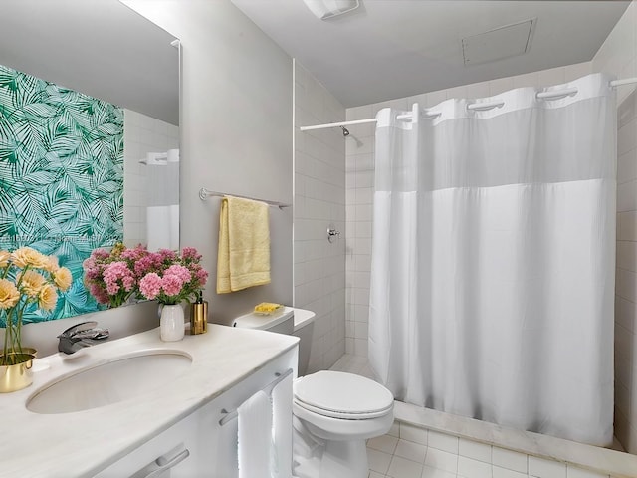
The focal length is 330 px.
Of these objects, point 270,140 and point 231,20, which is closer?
point 231,20

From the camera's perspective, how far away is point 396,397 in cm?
195

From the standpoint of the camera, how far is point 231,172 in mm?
1571

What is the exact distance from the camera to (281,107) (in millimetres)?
1969

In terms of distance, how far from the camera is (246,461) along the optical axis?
2.79 feet

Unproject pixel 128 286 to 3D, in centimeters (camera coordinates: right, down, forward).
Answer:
(-59, 15, 103)

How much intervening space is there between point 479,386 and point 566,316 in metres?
0.57

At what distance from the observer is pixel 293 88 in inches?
82.0

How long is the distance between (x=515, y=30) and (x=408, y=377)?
187cm

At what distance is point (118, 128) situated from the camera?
1093mm

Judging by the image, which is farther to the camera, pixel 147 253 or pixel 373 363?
pixel 373 363

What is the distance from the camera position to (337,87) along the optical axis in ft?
8.06

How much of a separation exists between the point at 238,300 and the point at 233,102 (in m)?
0.95

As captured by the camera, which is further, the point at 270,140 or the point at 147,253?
the point at 270,140

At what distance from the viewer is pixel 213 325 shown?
1274 mm

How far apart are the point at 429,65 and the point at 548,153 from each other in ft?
3.05

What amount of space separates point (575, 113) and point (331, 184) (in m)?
1.53

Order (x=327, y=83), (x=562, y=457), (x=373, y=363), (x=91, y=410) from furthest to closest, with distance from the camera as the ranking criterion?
(x=327, y=83)
(x=373, y=363)
(x=562, y=457)
(x=91, y=410)

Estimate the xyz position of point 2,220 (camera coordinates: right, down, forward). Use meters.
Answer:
(-0.78, -0.05, 0.81)

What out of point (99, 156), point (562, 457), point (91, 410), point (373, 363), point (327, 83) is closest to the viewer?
point (91, 410)

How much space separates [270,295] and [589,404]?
1635 mm

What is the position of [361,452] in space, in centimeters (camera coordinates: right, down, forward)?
(18, 89, 138)

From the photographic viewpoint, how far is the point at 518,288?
1660mm
